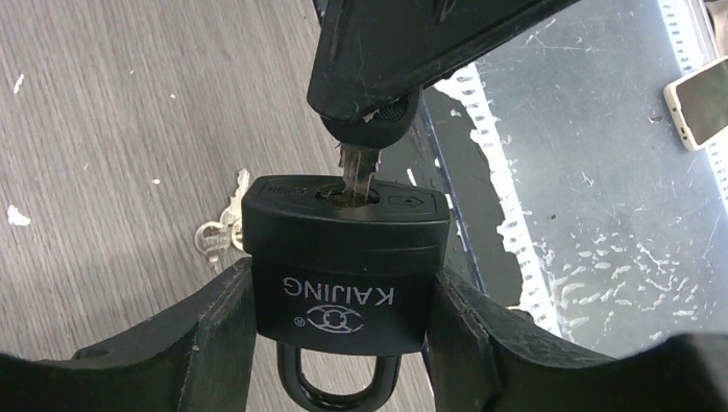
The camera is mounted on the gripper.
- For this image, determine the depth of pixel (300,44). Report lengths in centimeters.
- Looks like 29.4 cm.
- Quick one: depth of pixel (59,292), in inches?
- 8.0 in from the camera.
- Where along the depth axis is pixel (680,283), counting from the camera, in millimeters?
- The depth is 467 mm.
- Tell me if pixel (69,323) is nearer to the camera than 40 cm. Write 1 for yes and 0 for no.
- 1
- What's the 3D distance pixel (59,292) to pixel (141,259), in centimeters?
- I get 3.8 cm.
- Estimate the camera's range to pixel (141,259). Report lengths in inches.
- The camera is 8.8 in from pixel (141,259).
